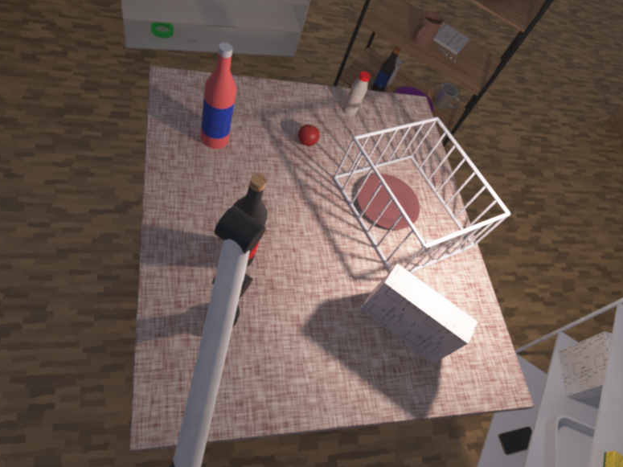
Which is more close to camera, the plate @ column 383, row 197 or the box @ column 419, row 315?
The box
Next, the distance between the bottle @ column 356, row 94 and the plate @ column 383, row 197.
Around 32.8 cm
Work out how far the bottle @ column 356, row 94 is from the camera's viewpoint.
Around 139.8 cm
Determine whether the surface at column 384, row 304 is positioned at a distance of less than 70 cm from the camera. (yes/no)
No
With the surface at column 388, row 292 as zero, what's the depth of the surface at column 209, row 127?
Around 18.4 cm
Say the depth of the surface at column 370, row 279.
Around 118.3 cm
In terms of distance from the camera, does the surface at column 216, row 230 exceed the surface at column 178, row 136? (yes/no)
No
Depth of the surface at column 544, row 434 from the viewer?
Around 152.4 cm
